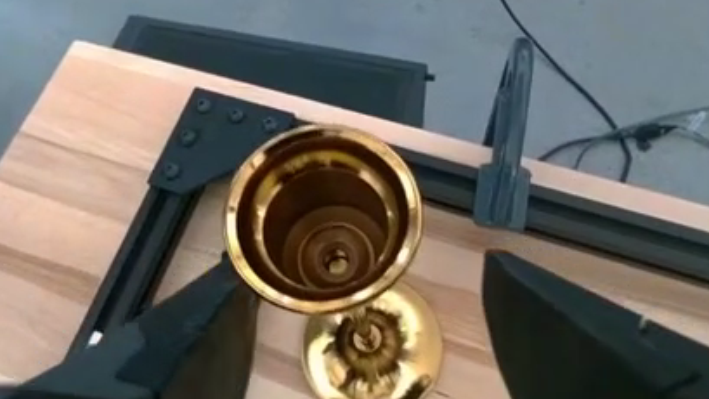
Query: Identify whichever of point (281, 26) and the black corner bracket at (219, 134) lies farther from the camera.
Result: point (281, 26)
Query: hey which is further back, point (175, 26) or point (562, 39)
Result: point (562, 39)
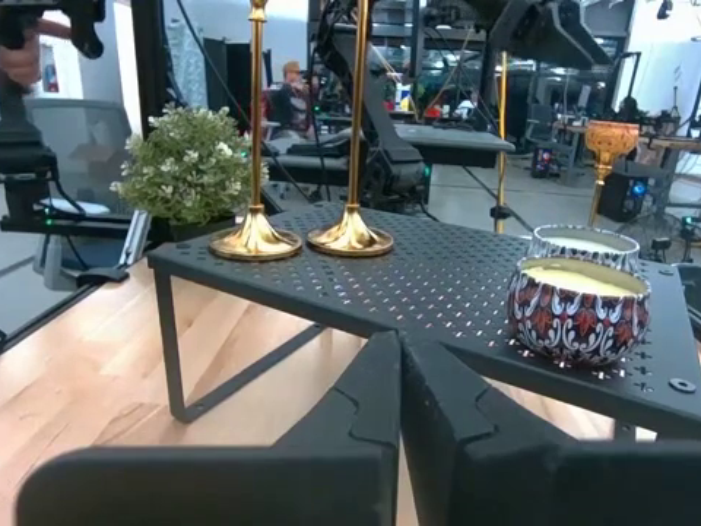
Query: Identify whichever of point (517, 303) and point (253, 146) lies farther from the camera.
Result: point (253, 146)
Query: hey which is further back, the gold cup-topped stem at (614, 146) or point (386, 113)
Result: point (386, 113)
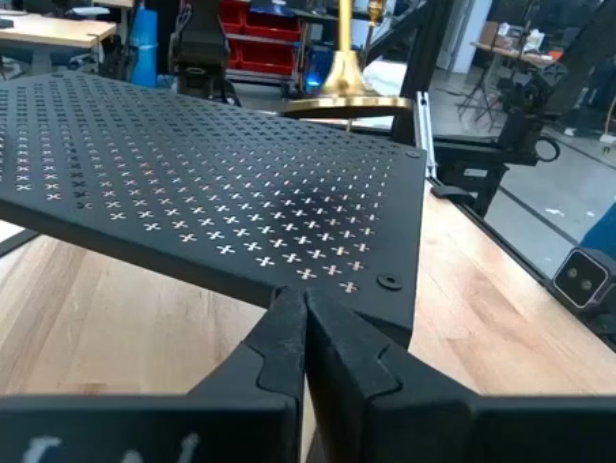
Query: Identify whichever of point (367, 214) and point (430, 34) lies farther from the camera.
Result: point (430, 34)
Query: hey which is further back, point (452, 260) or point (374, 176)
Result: point (452, 260)
